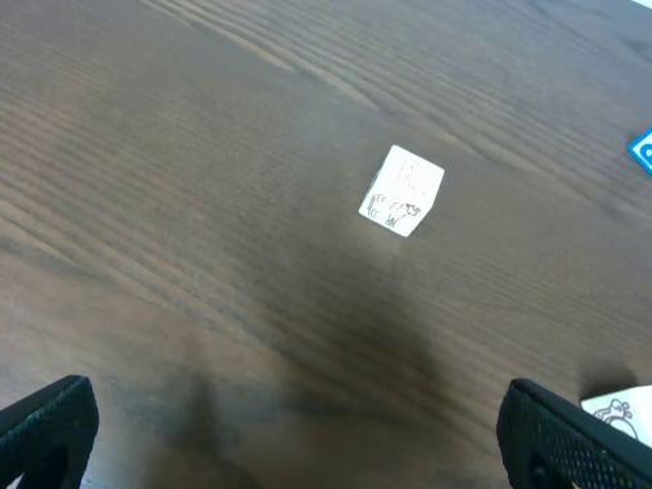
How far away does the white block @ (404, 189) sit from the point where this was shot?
That's 21.8 cm.
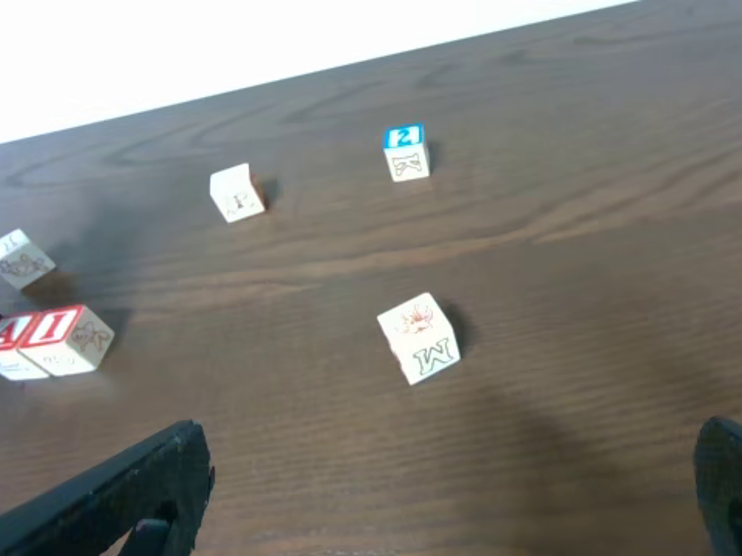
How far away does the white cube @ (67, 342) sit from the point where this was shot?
That's 29.1 cm.
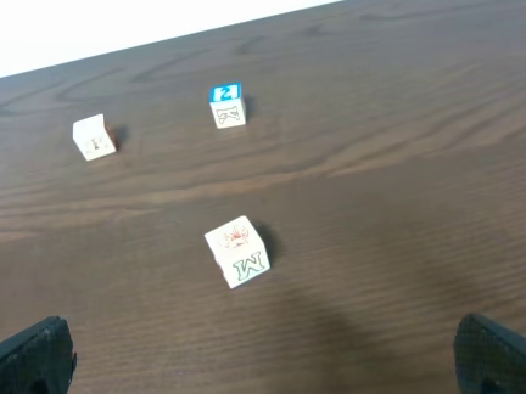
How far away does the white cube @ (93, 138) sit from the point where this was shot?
That's 37.6 cm.
